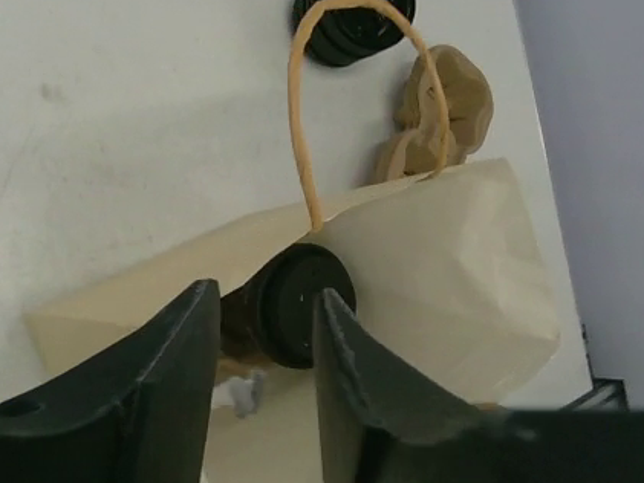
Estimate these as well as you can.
How long would a straight line from the takeout coffee at (295, 304) to the surface at (606, 138) be? Tell me briefly.
Looks like 59.2 centimeters.
Estimate how far from the lens the surface at (91, 132) is. Tell me briefly.
It's about 46.3 centimeters away.
What is the distance between the camera and the takeout coffee at (295, 304)? Tell me briefly.
I'd say 41.5 centimeters.
